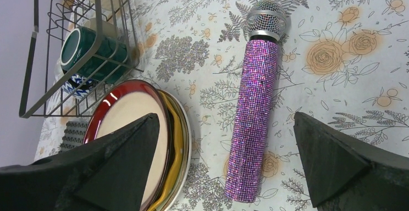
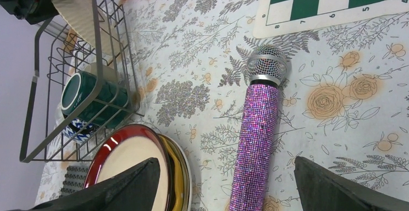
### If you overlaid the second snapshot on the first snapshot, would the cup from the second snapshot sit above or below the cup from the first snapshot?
below

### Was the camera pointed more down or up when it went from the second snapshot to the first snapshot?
down

